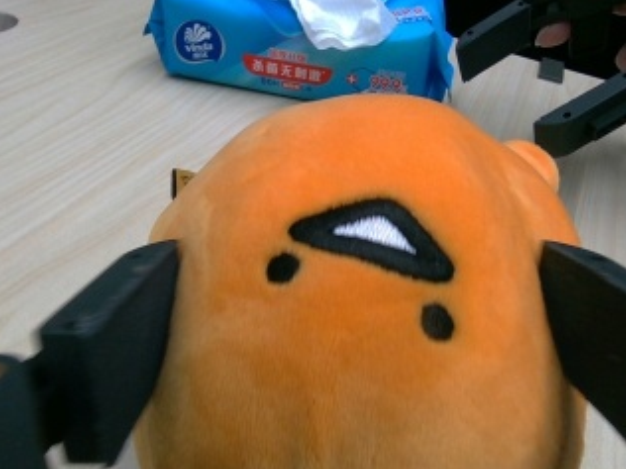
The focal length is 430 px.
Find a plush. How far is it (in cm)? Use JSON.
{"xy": [361, 357], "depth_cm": 7.1}
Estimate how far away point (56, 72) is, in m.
0.307
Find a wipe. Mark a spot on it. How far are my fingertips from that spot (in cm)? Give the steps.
Where the fingertips would meet: pixel (355, 262), depth ≈ 11.4 cm
Wipe: pixel (349, 22), depth ≈ 25.8 cm
Forward = object depth - fingertip depth = 25.8 - 11.4 = 14.4 cm
Right of the fingertips ≈ 0.9 cm
Down from the fingertips ≈ -13.5 cm
Distance = √(forward² + right² + down²) = √(14.4² + 0.9² + (-13.5)²) = 19.8 cm
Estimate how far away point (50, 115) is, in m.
0.269
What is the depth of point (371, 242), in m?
0.075
